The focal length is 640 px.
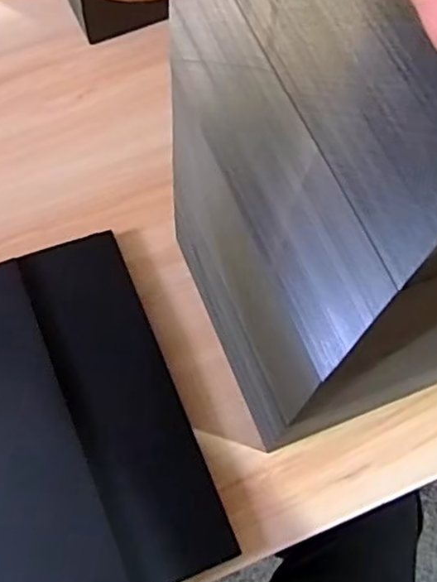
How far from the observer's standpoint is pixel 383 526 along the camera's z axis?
71.9cm

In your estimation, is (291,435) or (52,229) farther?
(52,229)

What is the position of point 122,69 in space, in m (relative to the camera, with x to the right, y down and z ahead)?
(-0.101, -0.231, 0.656)

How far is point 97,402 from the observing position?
0.51 metres

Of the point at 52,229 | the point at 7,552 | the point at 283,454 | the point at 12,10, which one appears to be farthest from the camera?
the point at 12,10

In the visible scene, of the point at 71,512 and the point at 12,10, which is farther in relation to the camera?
the point at 12,10

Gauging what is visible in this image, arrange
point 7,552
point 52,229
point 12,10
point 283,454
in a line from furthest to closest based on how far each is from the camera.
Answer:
point 12,10 > point 52,229 > point 283,454 > point 7,552

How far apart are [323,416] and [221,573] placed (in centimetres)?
14.4

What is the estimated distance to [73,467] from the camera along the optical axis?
49.0 cm

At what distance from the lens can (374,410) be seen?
53.4cm

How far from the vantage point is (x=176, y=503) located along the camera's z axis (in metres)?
0.49

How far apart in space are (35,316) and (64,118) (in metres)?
0.23

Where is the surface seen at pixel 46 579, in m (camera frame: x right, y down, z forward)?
(-0.126, 0.209, 0.469)

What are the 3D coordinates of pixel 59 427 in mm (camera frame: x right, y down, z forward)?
(-125, 106, 498)

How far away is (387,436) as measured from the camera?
531 millimetres

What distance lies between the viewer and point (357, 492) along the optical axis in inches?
20.38

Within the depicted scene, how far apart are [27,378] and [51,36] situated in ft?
1.24

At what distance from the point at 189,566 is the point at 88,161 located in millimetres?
379

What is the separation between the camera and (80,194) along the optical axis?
2.014 feet

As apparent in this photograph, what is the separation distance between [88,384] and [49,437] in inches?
1.98

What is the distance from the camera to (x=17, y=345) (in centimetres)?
51.5

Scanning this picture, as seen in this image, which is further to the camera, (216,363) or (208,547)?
(216,363)

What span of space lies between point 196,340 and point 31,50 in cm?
36.4
